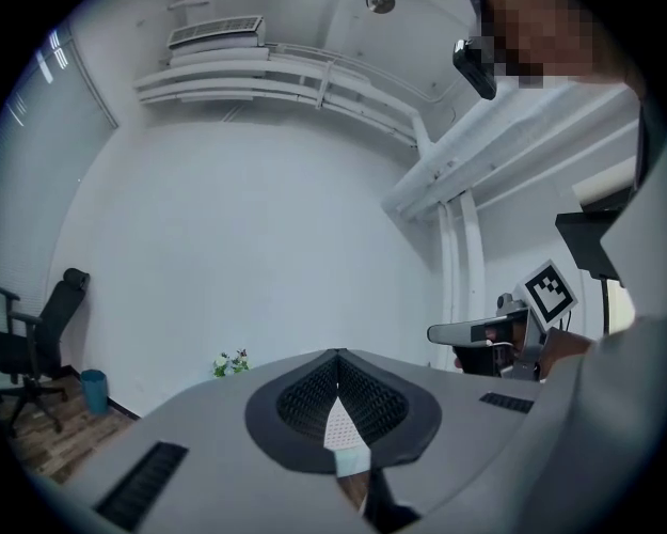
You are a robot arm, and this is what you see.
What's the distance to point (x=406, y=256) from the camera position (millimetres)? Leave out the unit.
1220
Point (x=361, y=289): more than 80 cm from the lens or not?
Yep
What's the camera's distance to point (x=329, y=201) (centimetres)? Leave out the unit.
112.9
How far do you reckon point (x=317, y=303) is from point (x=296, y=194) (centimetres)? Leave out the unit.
75.8
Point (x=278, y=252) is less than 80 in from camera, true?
Yep
